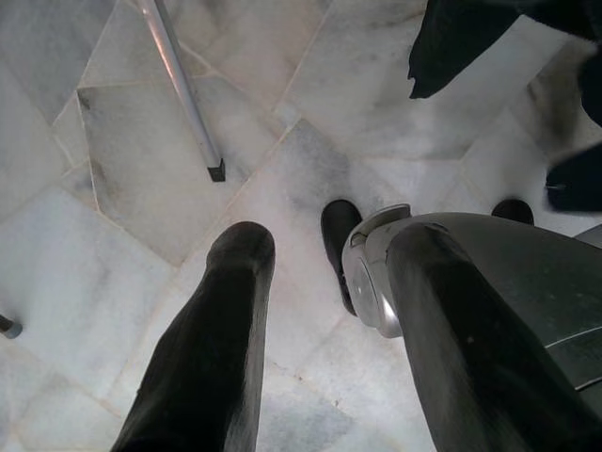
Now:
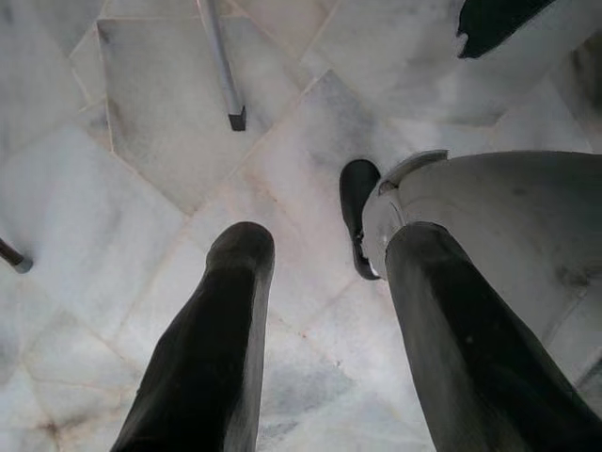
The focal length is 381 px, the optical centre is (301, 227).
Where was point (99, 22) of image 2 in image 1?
[79, 90]
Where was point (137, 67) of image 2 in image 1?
[118, 129]
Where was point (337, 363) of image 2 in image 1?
[335, 402]
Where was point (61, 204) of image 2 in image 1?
[49, 266]
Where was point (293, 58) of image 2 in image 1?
[267, 110]
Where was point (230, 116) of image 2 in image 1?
[210, 168]
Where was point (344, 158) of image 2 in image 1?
[324, 200]
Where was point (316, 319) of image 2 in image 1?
[310, 360]
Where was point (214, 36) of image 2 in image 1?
[188, 100]
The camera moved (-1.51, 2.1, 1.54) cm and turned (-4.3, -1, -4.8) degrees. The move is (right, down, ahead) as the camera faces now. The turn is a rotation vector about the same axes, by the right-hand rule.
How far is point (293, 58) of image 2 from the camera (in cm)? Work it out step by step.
Match in image 1: (267, 110)
Lens distortion: small
Without the rotation = (267, 110) rotated by (4.3, 1, 4.8) degrees = (284, 76)
Disparity in y = 76 - 58 = 18 px
Pixels from centre = 76 - 227 = -151 px
Depth = (focal length · move down - pixels from centre · move ahead) / disparity = (381 · 2.1 - (-151) · 1.54) / 18 = (800.1 - (-232.54)) / 18 = 1032.64 / 18 = 57.4 cm
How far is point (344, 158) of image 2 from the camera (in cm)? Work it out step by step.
Match in image 1: (324, 200)
Lens distortion: small
Without the rotation = (324, 200) rotated by (4.3, 1, 4.8) degrees = (334, 173)
Disparity in y = 173 - 158 = 15 px
Pixels from centre = 173 - 227 = -54 px
Depth = (focal length · move down - pixels from centre · move ahead) / disparity = (381 · 2.1 - (-54) · 1.54) / 15 = (800.1 - (-83.16)) / 15 = 883.26 / 15 = 58.9 cm
